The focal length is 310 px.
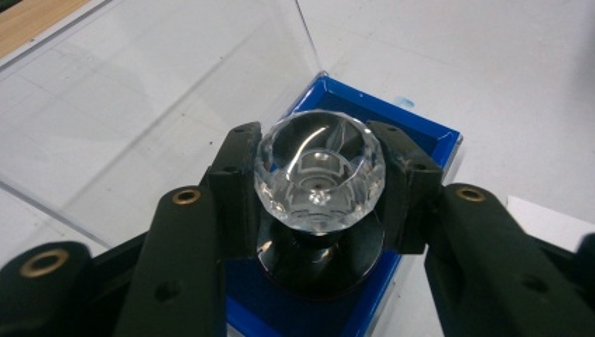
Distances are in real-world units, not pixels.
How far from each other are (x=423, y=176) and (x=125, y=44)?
9.36 inches

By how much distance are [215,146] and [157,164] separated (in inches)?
1.32

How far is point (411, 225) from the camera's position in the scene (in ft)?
0.273

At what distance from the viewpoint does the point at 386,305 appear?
0.131m

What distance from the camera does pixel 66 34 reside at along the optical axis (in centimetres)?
23.4

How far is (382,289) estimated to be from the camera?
121mm

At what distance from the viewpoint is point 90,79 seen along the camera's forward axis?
20.8 centimetres

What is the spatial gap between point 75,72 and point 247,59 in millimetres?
122

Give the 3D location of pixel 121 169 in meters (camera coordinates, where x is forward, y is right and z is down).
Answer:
(0.171, -0.100, 0.000)

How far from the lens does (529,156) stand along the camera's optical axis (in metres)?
0.166

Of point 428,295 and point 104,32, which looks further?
point 104,32

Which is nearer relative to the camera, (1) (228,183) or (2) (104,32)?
(1) (228,183)

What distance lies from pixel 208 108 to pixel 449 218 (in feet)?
0.522

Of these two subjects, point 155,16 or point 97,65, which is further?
point 155,16

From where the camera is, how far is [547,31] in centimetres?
21.6

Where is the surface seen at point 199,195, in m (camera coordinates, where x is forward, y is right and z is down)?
(0.077, -0.025, 0.007)

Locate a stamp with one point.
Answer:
[319,169]

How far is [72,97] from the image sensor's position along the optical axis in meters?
0.201
